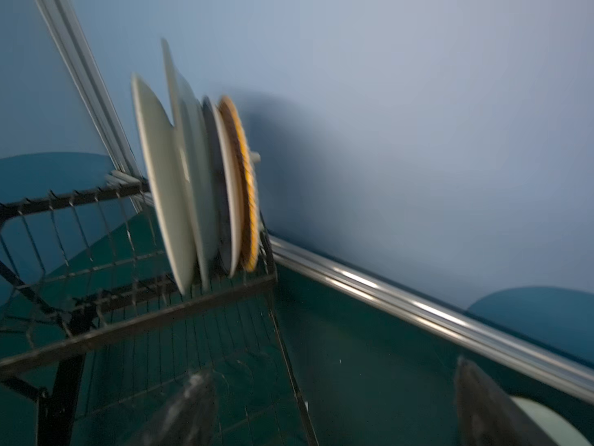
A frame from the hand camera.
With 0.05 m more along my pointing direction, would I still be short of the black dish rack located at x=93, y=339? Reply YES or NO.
YES.
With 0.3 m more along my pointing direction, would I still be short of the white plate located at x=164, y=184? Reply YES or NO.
NO.
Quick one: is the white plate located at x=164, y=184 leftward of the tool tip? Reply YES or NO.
YES.
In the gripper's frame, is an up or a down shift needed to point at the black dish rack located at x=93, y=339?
Down.
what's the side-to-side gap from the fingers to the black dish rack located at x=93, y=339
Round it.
Left by 19 cm.
